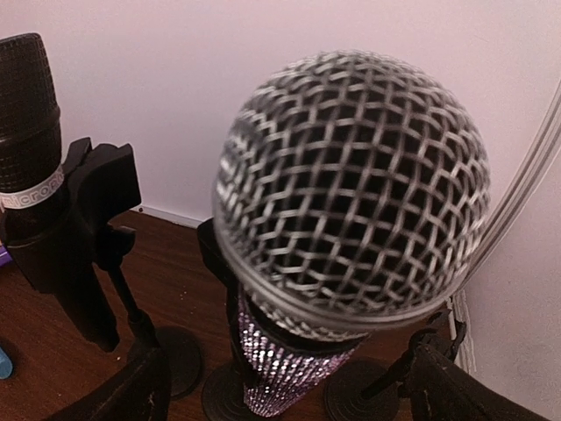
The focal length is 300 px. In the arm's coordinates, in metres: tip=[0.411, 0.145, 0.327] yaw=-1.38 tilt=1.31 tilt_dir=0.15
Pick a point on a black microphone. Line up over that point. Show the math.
Black microphone: pixel (46, 236)
Where the gripper would land: below the image
Error right in the image ≈ -0.113 m
Error up in the image ≈ 0.037 m
Image right, in the arm's axes = (cos(yaw), sin(yaw)) = (cos(-1.38), sin(-1.38)) = (0.190, -0.982)
Image up, in the arm's axes = (-sin(yaw), cos(yaw)) = (0.982, 0.190)
Move = error right × image right + error up × image up = -0.113 × (0.190, -0.982) + 0.037 × (0.982, 0.190) = (0.015, 0.118) m
New position = tip + move = (0.411, 0.145) + (0.015, 0.118) = (0.426, 0.263) m
Distance to move = √(0.015² + 0.118²) = 0.119 m
Lined up before the move (within 0.02 m)? 0.119 ≥ 0.02, so no
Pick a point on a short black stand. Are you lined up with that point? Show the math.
Short black stand: pixel (116, 241)
Where the gripper would land: below the image
Error right in the image ≈ -0.109 m
Error up in the image ≈ 0.085 m
Image right, in the arm's axes = (cos(yaw), sin(yaw)) = (cos(-1.38), sin(-1.38)) = (0.190, -0.982)
Image up, in the arm's axes = (-sin(yaw), cos(yaw)) = (0.982, 0.190)
Move = error right × image right + error up × image up = -0.109 × (0.190, -0.982) + 0.085 × (0.982, 0.190) = (0.063, 0.123) m
New position = tip + move = (0.411, 0.145) + (0.063, 0.123) = (0.474, 0.268) m
Distance to move = √(0.063² + 0.123²) = 0.138 m
Lined up (within 0.02 m)? 0.138 ≥ 0.02, so no
